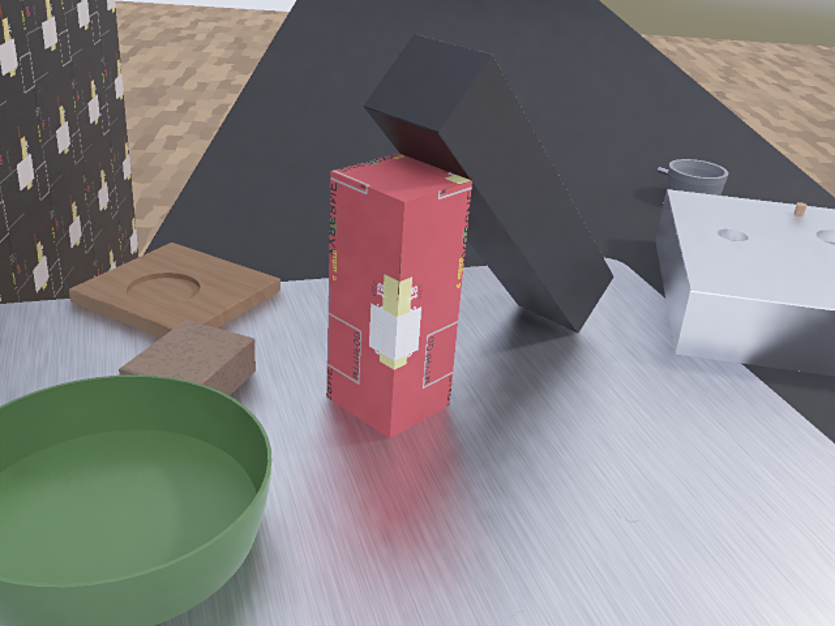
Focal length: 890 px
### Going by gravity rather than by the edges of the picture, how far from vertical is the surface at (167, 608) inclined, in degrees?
15 deg

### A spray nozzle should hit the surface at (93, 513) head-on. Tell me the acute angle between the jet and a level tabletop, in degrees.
90 deg

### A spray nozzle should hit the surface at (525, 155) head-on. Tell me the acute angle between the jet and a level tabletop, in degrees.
0 deg

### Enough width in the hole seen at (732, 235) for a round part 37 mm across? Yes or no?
no

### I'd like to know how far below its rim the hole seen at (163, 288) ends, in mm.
3 mm

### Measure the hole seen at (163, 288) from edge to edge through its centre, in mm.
40 mm

